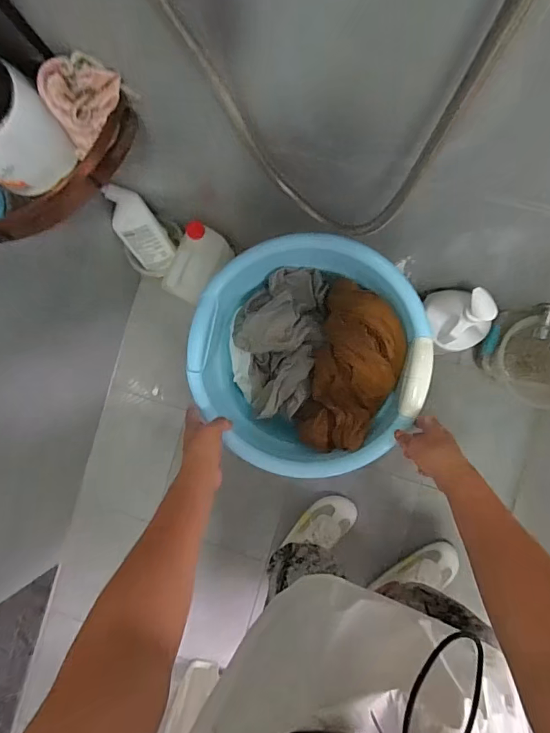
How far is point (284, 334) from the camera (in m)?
0.67
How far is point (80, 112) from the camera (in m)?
0.45
